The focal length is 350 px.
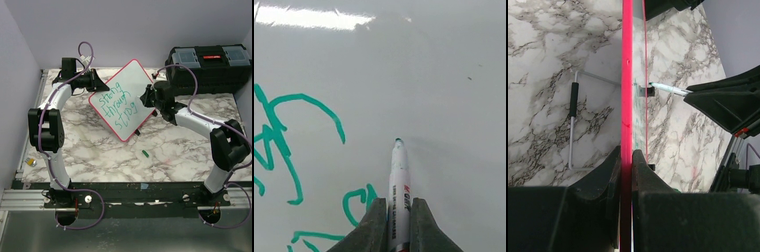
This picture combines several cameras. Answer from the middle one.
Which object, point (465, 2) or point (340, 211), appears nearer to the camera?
point (465, 2)

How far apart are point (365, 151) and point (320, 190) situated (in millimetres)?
36

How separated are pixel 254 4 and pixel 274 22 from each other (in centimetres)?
1.2

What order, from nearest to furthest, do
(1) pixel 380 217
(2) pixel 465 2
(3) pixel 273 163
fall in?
(1) pixel 380 217 → (2) pixel 465 2 → (3) pixel 273 163

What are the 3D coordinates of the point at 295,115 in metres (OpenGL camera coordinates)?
(-0.046, 0.005, -0.197)

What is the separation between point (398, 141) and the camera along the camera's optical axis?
7.51 inches

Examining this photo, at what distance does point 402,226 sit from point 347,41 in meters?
0.108

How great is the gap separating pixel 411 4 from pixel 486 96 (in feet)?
0.209

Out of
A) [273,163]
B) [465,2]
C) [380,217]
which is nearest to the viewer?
[380,217]

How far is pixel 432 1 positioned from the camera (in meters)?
0.183

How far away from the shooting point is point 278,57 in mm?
191

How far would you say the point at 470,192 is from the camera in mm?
206

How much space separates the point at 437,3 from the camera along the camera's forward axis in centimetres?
18.3

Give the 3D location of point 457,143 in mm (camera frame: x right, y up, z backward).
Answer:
(45, -10, -199)

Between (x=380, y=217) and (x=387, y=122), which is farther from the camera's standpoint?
(x=387, y=122)

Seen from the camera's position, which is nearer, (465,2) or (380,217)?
(380,217)

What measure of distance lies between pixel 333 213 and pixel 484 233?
9.7 cm

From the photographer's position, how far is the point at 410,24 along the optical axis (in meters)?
0.186

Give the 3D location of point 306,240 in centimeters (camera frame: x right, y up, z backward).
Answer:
(-4.5, -7.1, -21.4)

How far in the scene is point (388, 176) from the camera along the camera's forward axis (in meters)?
0.204

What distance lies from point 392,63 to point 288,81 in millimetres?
56

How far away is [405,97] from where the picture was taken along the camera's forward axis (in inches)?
7.63

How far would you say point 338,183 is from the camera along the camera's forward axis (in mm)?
206
